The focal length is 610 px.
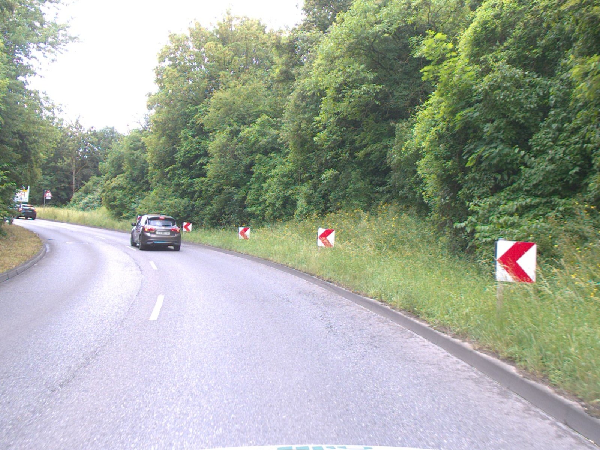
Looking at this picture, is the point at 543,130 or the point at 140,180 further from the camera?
the point at 140,180

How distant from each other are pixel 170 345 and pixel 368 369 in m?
2.60

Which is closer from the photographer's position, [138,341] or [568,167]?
[138,341]

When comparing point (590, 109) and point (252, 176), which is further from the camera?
point (252, 176)

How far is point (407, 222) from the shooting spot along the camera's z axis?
55.3 feet

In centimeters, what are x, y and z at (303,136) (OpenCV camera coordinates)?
(16, -388, 2789)

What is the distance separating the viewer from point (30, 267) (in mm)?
17226

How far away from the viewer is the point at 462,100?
13604 mm

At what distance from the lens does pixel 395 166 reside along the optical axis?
19.0 metres

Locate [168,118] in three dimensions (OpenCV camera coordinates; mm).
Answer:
(-9252, -7127, 42364)

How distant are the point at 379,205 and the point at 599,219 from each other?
11.9m

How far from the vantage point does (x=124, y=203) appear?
53.2 meters

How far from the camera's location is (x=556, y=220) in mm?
9912

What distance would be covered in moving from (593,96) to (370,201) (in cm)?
1395

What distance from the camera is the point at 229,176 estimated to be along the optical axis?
1352 inches

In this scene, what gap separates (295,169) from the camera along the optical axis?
28.4 m

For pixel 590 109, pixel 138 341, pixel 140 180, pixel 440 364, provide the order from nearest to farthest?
pixel 440 364 → pixel 138 341 → pixel 590 109 → pixel 140 180

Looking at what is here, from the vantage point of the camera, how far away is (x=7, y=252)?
2030cm

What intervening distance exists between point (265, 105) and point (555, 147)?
97.3 feet

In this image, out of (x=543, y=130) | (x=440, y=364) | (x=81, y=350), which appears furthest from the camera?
(x=543, y=130)

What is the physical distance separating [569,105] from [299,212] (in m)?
15.9

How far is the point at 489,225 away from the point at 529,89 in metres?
3.08

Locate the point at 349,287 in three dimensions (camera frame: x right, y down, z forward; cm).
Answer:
(104, 126, 1278)
